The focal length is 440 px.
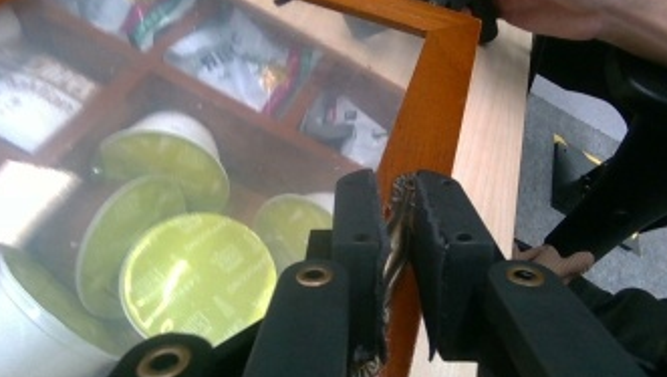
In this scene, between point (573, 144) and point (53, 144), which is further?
point (573, 144)

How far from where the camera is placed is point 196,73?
0.656 feet

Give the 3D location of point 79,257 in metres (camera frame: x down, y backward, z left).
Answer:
(0.021, -0.137, 0.078)

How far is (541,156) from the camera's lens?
56.46 inches

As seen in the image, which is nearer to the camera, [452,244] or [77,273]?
[452,244]

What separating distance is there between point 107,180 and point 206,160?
3.6 cm

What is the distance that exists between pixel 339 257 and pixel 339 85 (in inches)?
5.56

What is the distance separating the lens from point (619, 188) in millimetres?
409

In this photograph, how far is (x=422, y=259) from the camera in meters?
0.093

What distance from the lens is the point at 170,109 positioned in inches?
7.32

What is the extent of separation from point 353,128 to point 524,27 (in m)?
0.249

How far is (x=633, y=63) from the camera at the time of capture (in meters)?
0.329

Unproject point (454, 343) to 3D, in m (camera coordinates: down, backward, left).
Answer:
(0.029, -0.082, -0.023)

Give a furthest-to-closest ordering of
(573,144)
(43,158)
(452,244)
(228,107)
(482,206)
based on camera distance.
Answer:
(573,144)
(482,206)
(228,107)
(43,158)
(452,244)

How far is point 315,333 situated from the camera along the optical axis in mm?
61

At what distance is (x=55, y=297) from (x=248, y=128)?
9.6cm

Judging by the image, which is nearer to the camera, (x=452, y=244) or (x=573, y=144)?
(x=452, y=244)

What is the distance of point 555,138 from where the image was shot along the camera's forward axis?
1524 mm

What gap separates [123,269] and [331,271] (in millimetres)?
94

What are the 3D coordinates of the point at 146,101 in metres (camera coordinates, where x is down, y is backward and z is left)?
(-0.036, -0.186, 0.078)

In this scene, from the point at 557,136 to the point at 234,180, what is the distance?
1.607 m

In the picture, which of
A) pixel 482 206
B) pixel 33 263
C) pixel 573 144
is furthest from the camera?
pixel 573 144

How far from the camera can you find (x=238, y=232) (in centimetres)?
16.6
